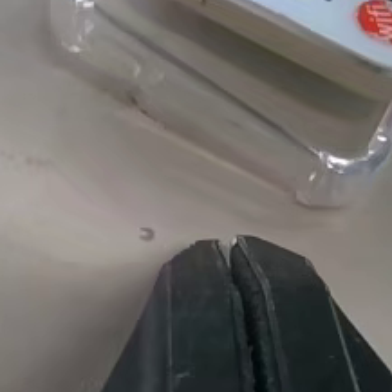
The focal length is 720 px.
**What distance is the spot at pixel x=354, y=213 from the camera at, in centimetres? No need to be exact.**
Approximately 11 cm.

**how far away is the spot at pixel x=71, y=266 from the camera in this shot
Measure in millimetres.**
Approximately 97 mm.

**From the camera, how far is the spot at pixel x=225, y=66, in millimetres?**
Approximately 117 mm.

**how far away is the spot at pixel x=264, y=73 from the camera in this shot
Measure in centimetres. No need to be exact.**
Approximately 12 cm.

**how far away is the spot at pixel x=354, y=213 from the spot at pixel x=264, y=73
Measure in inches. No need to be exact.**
Approximately 1 in.

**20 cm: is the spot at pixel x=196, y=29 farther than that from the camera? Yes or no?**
No.

